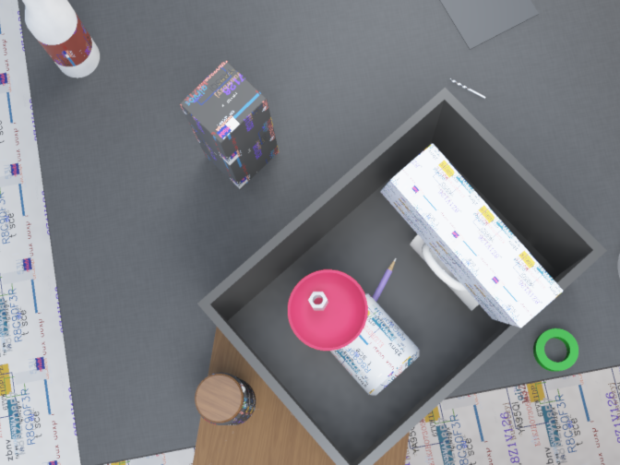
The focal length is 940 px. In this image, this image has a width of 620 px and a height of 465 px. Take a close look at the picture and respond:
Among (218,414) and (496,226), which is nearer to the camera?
(496,226)

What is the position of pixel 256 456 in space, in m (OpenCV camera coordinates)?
(-0.067, 0.282, 1.188)

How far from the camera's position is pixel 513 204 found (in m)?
1.169

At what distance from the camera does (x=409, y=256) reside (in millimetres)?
1230

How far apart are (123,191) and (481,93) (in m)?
0.500

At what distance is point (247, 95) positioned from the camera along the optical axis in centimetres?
106.4

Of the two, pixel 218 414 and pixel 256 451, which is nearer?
pixel 218 414

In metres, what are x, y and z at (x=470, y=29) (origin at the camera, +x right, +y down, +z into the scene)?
(0.218, -0.277, 1.293)

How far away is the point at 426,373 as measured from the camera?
1199 millimetres

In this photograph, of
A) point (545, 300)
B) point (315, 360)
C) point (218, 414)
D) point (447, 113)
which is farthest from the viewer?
point (315, 360)

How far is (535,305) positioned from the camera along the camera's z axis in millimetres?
979

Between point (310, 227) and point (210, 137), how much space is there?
0.160 metres

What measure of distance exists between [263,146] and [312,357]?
10.91 inches

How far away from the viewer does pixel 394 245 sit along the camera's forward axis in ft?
4.047

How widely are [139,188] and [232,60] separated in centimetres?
21.9

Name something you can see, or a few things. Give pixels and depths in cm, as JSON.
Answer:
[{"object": "box", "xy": [232, 124], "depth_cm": 105.8}, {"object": "nut", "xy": [317, 295], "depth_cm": 110.0}, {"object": "bowl", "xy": [335, 315], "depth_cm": 110.0}]

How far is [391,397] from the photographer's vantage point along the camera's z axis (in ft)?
3.918

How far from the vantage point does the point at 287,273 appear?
123.1 centimetres
